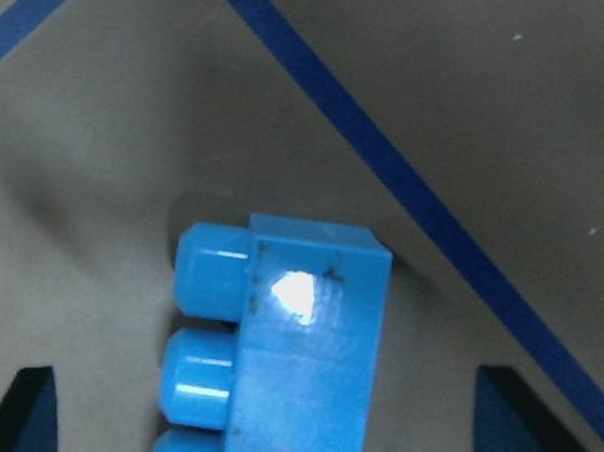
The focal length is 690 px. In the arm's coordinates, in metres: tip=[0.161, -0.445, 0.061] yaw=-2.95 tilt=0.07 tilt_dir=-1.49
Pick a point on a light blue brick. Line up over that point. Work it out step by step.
Light blue brick: pixel (278, 368)
Where the gripper would land: (262, 342)
Gap right in the picture ≈ 0.004 m
Gap up in the picture ≈ -0.007 m
Picture right, in the arm's axes = (cos(yaw), sin(yaw)) = (cos(-2.95), sin(-2.95)) = (-0.982, -0.190)
Picture up, in the arm's axes = (-sin(yaw), cos(yaw)) = (0.190, -0.982)
Move = gap right × picture right + gap up × picture up = 0.004 × (-0.982, -0.190) + (-0.007) × (0.190, -0.982) = (-0.005, 0.006) m
Goal = tip + move = (0.161, -0.445) + (-0.005, 0.006) = (0.156, -0.439) m
Length of the move = √((-0.005)² + 0.006²) = 0.008 m
Lined up to begin with (within 0.02 m)? 0.008 < 0.02, so yes
